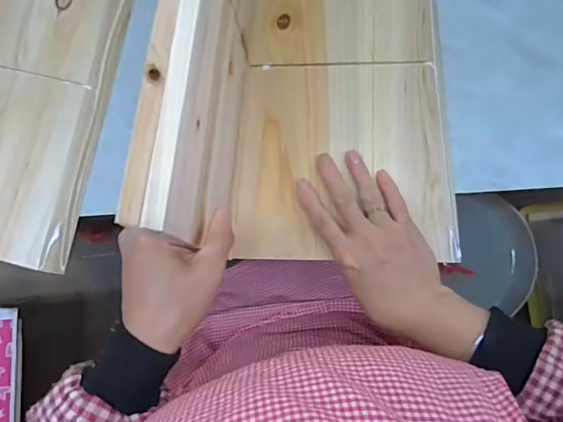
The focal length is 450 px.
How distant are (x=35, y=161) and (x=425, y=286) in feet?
1.373

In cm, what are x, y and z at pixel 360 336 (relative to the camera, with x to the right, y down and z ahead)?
(8.5, 13.4, 48.1)

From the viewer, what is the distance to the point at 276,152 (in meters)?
0.453

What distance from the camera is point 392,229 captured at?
1.326 feet

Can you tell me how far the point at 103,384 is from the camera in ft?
1.044

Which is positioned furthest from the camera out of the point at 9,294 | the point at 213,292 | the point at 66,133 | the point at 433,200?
the point at 9,294

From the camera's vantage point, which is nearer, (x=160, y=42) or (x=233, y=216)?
(x=160, y=42)

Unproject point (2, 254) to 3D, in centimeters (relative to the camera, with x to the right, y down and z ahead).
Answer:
(-28.8, 4.4, 46.7)

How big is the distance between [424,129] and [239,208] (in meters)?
0.201

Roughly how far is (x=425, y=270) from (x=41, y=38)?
478mm

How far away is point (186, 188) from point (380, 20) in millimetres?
304

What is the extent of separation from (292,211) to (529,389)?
0.804ft

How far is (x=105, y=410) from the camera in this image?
0.943 feet

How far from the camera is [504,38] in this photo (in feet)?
1.546

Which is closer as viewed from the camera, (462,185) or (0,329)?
(462,185)

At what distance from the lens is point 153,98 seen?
24.9 centimetres

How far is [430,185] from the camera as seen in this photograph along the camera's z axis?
0.432 meters

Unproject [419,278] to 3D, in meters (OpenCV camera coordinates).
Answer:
(0.121, 0.058, 0.390)

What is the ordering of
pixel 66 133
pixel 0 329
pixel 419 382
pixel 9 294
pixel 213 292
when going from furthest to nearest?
1. pixel 9 294
2. pixel 0 329
3. pixel 66 133
4. pixel 213 292
5. pixel 419 382

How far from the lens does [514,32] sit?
47.1cm

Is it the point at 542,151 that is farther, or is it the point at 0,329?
the point at 0,329

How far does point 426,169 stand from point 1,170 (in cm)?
44.7

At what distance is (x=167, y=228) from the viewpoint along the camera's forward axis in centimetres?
24.9
